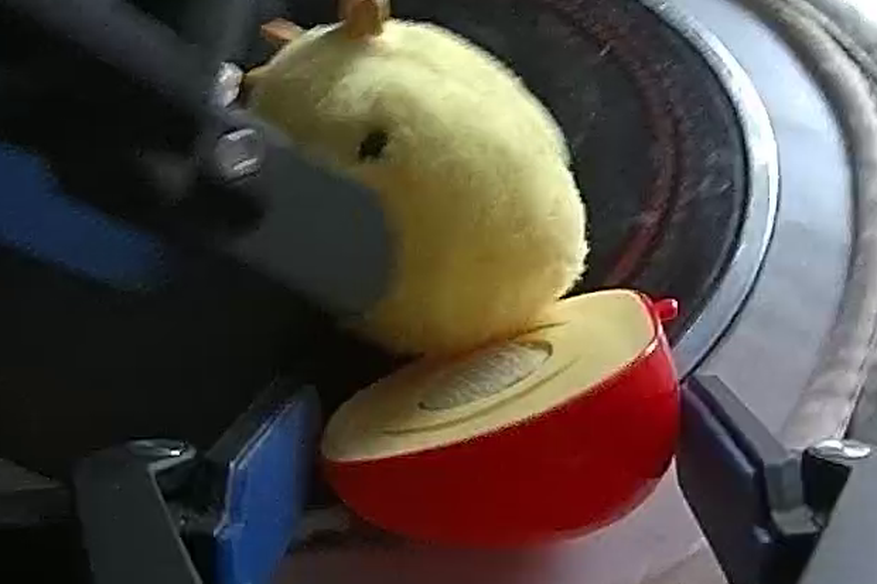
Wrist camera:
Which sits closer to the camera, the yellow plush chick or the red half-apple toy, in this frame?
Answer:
the red half-apple toy
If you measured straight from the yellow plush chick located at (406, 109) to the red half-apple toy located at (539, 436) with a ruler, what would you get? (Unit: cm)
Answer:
5.7 centimeters
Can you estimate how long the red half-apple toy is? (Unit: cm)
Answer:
4.4 centimeters
